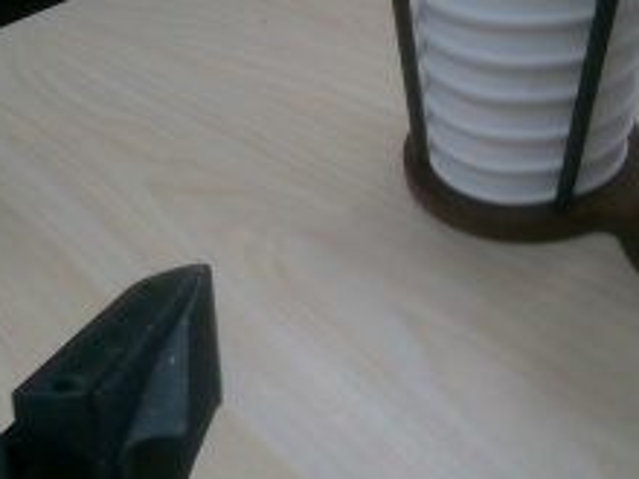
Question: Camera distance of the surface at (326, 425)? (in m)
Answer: 0.207 meters

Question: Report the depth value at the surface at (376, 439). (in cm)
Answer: 19.9 centimeters

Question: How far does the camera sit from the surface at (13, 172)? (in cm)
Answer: 36.0 centimeters

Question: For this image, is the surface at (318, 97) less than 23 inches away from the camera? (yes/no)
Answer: yes

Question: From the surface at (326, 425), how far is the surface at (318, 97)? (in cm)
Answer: 21.2 centimeters

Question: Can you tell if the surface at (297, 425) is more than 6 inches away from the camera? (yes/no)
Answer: yes

